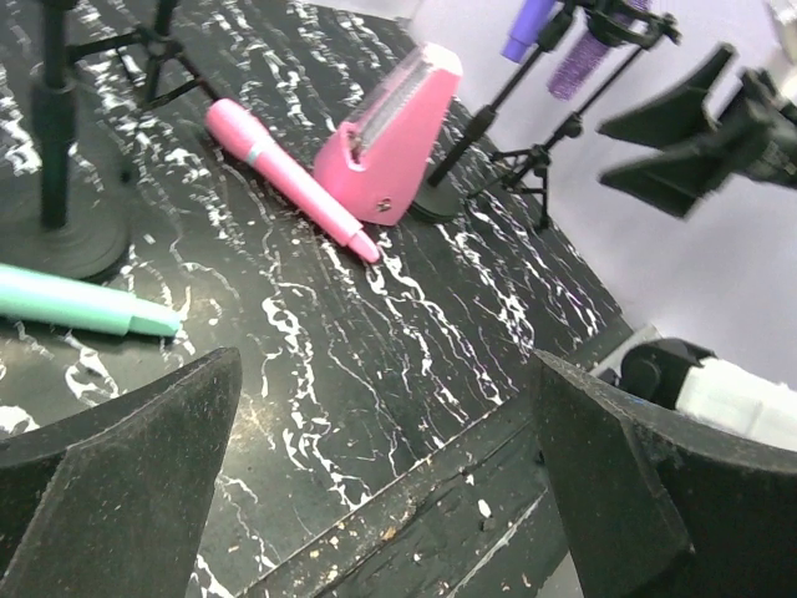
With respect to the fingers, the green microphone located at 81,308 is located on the left.
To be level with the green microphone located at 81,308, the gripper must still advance 134 mm.
